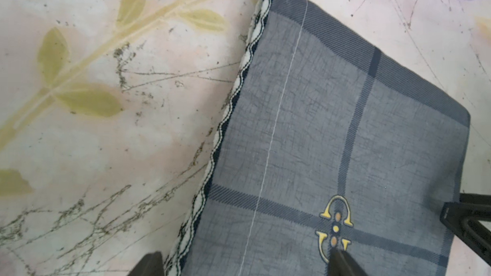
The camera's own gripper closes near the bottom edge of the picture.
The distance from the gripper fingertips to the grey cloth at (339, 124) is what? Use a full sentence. The distance separating the grey cloth at (339, 124) from the fingertips is 120 mm.
